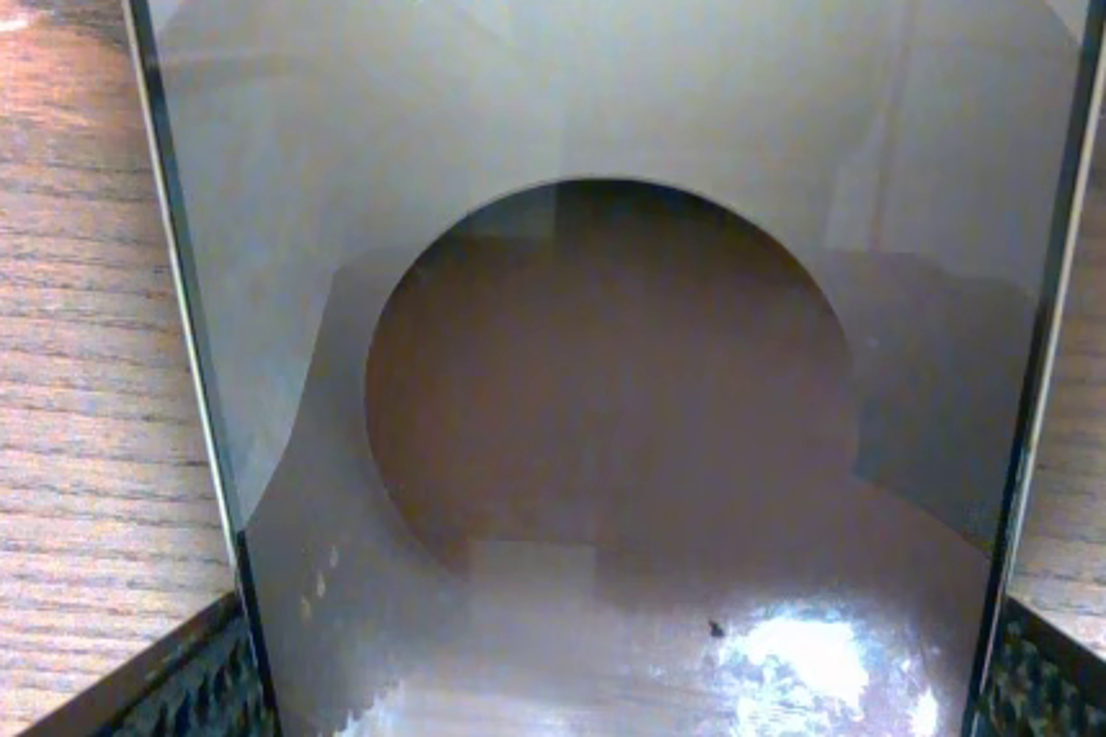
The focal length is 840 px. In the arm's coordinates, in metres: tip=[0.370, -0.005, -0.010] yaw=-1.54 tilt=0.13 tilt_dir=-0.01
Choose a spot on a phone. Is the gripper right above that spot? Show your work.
Phone: at (622, 148)
Where the gripper would land: (629, 643)
Offset right in the image ≈ 0.000 m
Offset up in the image ≈ 0.055 m
Image right, in the arm's axes = (cos(yaw), sin(yaw)) = (cos(-1.54), sin(-1.54)) = (0.031, -1.000)
Image up, in the arm's axes = (-sin(yaw), cos(yaw)) = (1.000, 0.031)
Move = offset right × image right + offset up × image up = 0.000 × (0.031, -1.000) + 0.055 × (1.000, 0.031) = (0.055, 0.002) m
Goal = tip + move = (0.370, -0.005) + (0.055, 0.002) = (0.425, -0.003) m
Distance to move = √(0.055² + 0.002²) = 0.055 m
Lined up (within 0.02 m)? 0.055 ≥ 0.02, so no
